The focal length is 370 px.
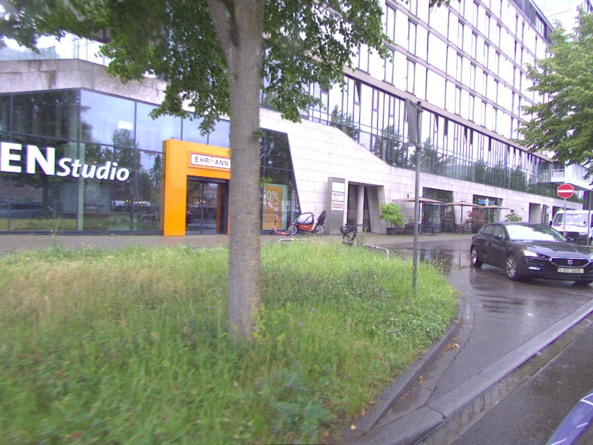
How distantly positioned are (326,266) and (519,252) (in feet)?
16.4

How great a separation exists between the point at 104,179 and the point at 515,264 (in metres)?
14.2

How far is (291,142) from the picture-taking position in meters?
20.6

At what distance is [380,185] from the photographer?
88.3 ft

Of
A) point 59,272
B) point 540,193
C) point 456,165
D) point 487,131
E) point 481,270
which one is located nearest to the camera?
point 59,272

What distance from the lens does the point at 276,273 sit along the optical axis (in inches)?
263

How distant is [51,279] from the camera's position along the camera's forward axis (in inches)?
203

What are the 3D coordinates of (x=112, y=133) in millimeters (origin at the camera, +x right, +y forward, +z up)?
(-18611, 37213, 8714)

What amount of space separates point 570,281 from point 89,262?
34.1 ft

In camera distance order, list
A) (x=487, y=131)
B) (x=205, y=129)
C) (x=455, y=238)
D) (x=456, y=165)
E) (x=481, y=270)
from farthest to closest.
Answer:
(x=487, y=131) > (x=456, y=165) > (x=455, y=238) > (x=481, y=270) > (x=205, y=129)

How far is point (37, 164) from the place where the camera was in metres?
12.9

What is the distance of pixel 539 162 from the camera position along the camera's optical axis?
186 ft

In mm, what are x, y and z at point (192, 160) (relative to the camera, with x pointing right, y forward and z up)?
(-4626, 16278, 2670)

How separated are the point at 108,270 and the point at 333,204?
1653 centimetres

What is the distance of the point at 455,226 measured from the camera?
33.0 m

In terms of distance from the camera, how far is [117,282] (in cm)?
585

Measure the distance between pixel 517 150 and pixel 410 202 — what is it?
991 inches

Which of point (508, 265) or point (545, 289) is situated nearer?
point (545, 289)

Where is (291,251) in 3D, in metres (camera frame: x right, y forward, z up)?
(-0.13, 9.41, -0.71)

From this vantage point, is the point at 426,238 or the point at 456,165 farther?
the point at 456,165

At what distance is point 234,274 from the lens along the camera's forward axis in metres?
6.44

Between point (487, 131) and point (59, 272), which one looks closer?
point (59, 272)

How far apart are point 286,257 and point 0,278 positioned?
542 centimetres
